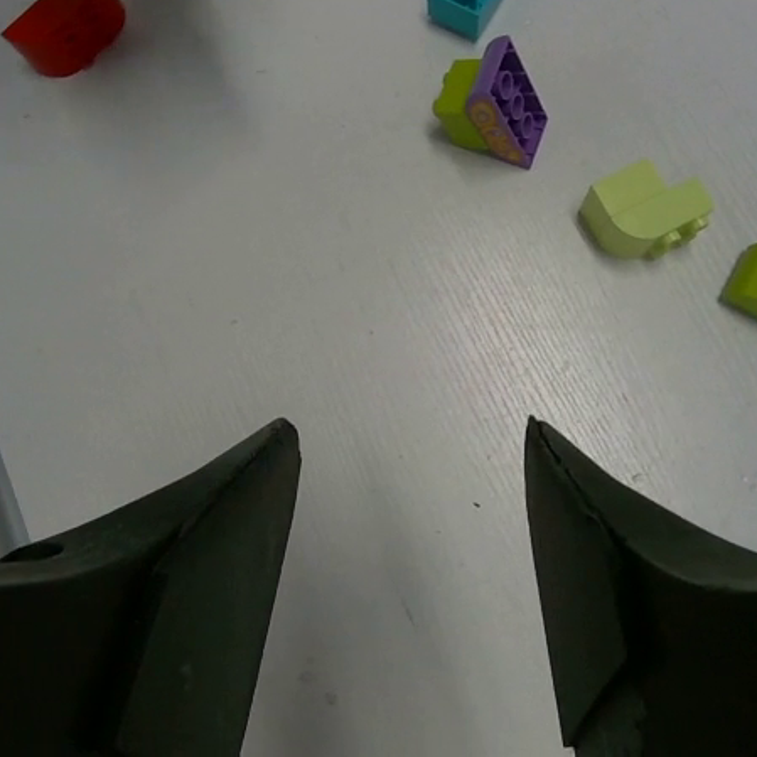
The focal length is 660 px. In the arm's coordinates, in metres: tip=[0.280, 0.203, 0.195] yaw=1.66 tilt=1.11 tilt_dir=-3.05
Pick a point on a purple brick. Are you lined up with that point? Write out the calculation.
Purple brick: pixel (503, 108)
Going straight down, the gripper lands at: (426, 477)
Error right in the picture ≈ 0.036 m
Error up in the picture ≈ 0.177 m
Picture right, in the arm's axes = (cos(yaw), sin(yaw)) = (cos(1.66), sin(1.66)) = (-0.089, 0.996)
Picture up, in the arm's axes = (-sin(yaw), cos(yaw)) = (-0.996, -0.089)
Move = error right × picture right + error up × picture up = 0.036 × (-0.089, 0.996) + 0.177 × (-0.996, -0.089) = (-0.179, 0.020) m
New position = tip + move = (0.280, 0.203) + (-0.179, 0.020) = (0.101, 0.223) m
Distance to move = √((-0.179)² + 0.020²) = 0.180 m
Lined up (within 0.02 m)? 0.180 ≥ 0.02, so no
